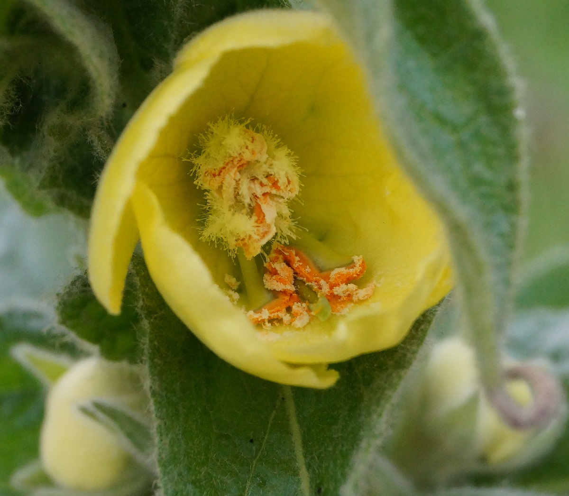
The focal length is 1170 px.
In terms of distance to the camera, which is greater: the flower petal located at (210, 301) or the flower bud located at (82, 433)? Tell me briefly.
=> The flower bud lies farther out.
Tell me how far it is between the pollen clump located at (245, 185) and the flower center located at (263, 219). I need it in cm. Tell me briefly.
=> Estimated: 0.2cm.
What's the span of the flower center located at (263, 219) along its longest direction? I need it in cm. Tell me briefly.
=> Looks like 1.2cm.
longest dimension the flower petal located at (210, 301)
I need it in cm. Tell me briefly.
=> Somewhere around 1.2cm.
